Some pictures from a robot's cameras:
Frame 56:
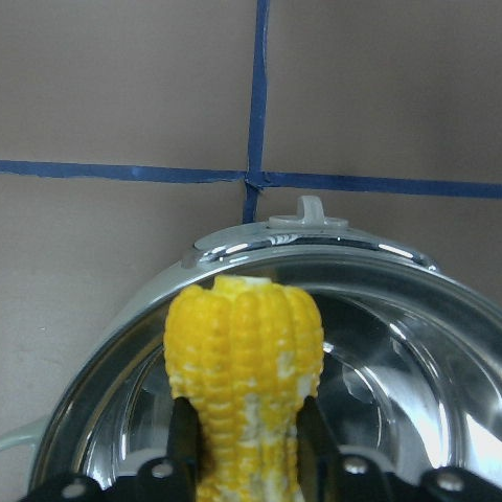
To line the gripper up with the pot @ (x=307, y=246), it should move 28 mm to the right and 56 mm up.
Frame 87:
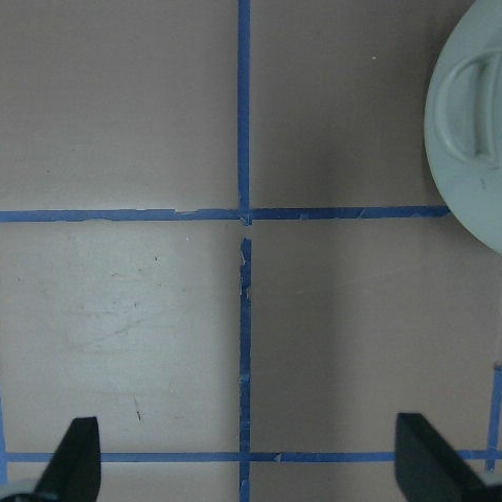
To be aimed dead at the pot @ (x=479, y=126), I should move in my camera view up.
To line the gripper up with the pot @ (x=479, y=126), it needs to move 160 mm to the right.
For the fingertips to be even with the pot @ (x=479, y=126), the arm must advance 164 mm.
